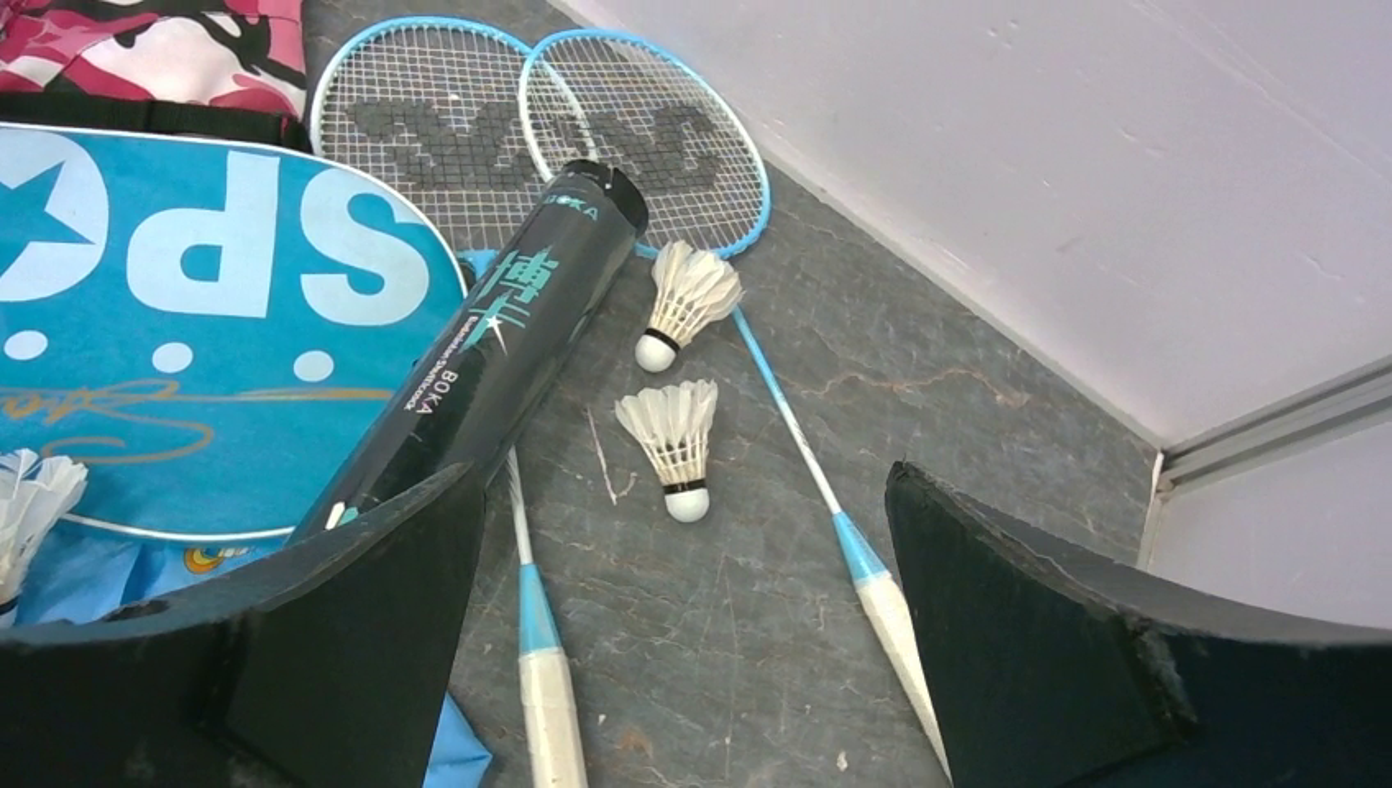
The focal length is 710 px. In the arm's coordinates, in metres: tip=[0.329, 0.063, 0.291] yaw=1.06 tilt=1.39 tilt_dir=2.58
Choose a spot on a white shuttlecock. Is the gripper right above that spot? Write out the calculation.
White shuttlecock: at (663, 414)
Going straight down, the gripper lands at: (541, 655)
Error right in the image ≈ 0.055 m
Error up in the image ≈ 0.135 m
Image right, in the arm's axes = (cos(yaw), sin(yaw)) = (cos(1.06), sin(1.06)) = (0.489, 0.872)
Image up, in the arm's axes = (-sin(yaw), cos(yaw)) = (-0.872, 0.489)
Move = error right × image right + error up × image up = 0.055 × (0.489, 0.872) + 0.135 × (-0.872, 0.489) = (-0.091, 0.114) m
New position = tip + move = (0.329, 0.063) + (-0.091, 0.114) = (0.238, 0.177) m
Length of the move = √((-0.091)² + 0.114²) = 0.146 m
Lined up (within 0.02 m)? 0.146 ≥ 0.02, so no
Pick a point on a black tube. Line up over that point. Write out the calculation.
Black tube: at (457, 414)
Going straight down, the gripper lands at: (541, 655)
Error right in the image ≈ -0.058 m
Error up in the image ≈ 0.104 m
Image right, in the arm's axes = (cos(yaw), sin(yaw)) = (cos(1.06), sin(1.06)) = (0.489, 0.872)
Image up, in the arm's axes = (-sin(yaw), cos(yaw)) = (-0.872, 0.489)
Move = error right × image right + error up × image up = -0.058 × (0.489, 0.872) + 0.104 × (-0.872, 0.489) = (-0.119, 0.000) m
New position = tip + move = (0.329, 0.063) + (-0.119, 0.000) = (0.210, 0.063) m
Length of the move = √((-0.119)² + 0.000²) = 0.119 m
Lined up before moving (within 0.02 m)? 0.119 ≥ 0.02, so no
